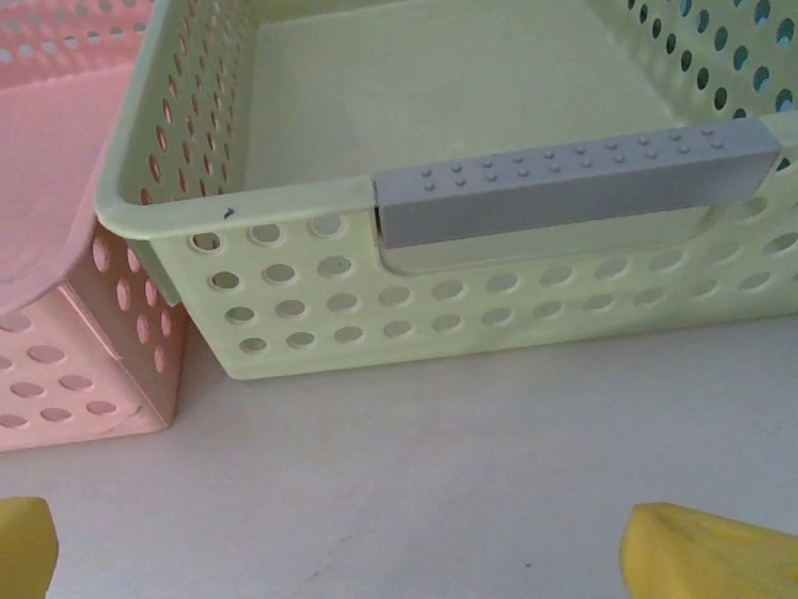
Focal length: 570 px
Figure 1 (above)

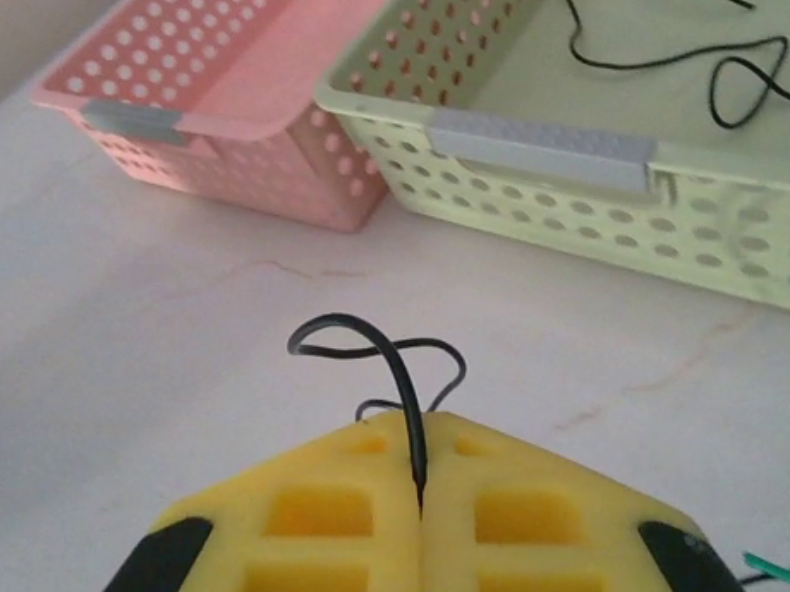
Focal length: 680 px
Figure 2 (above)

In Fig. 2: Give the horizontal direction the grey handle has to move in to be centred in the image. left
